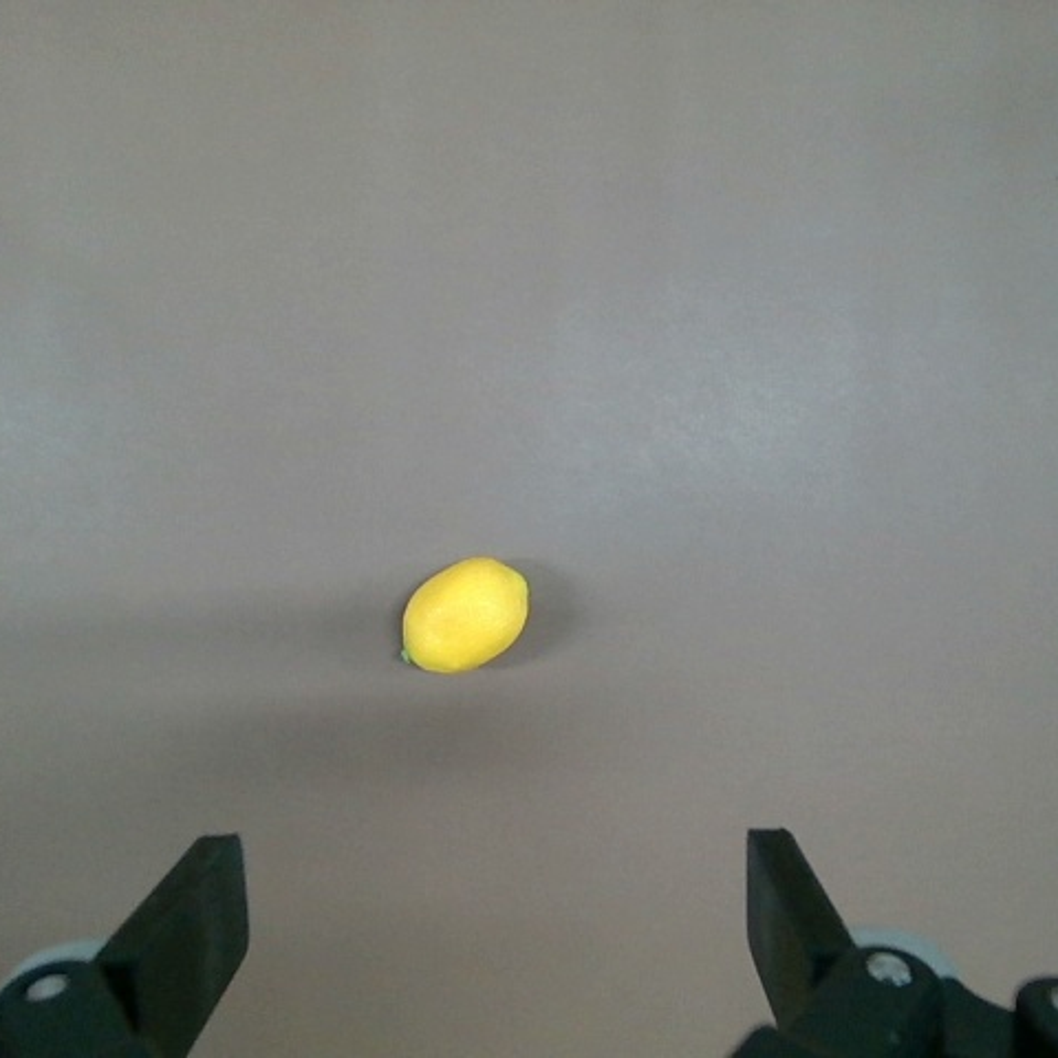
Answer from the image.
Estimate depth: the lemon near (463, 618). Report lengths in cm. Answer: 52.4cm or so.
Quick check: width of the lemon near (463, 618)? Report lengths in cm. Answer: Somewhere near 7.5cm.
